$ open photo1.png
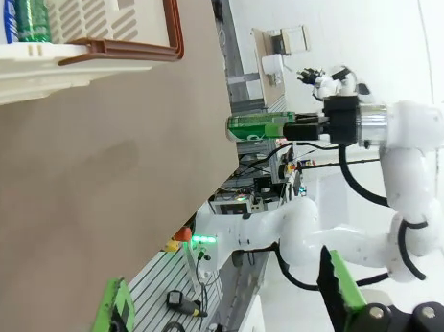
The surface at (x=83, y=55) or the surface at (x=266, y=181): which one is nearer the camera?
the surface at (x=83, y=55)
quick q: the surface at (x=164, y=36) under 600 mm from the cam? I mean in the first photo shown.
yes
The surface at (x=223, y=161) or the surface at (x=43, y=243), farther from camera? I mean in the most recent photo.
the surface at (x=223, y=161)
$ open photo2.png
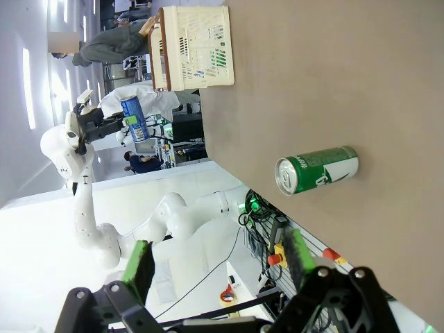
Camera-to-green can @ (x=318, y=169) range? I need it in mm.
approx. 320 mm
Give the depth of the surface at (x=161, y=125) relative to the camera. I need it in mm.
approx. 2951 mm
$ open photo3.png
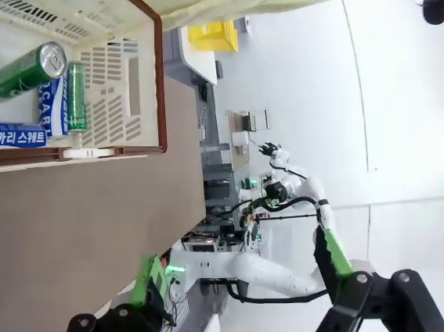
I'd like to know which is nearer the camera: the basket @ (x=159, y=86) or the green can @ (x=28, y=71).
the green can
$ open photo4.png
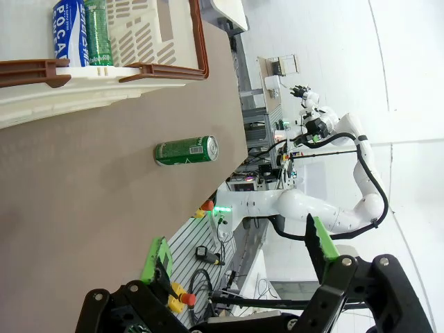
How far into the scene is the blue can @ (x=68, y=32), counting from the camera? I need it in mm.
approx. 270 mm
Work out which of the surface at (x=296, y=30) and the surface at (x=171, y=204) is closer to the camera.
the surface at (x=171, y=204)
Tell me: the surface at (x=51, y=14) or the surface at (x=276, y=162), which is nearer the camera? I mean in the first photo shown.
the surface at (x=51, y=14)
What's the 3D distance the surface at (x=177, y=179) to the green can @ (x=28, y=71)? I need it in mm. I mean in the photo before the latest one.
approx. 753 mm
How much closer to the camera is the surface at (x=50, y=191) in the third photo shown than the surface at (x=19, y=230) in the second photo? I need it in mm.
1158 mm
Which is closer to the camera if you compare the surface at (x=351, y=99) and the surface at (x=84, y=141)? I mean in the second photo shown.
the surface at (x=351, y=99)
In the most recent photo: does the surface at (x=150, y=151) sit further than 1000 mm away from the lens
no
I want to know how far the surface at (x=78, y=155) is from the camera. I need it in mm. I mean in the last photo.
approx. 350 mm
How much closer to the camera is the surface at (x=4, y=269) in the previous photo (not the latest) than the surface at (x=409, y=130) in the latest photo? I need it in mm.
3084 mm
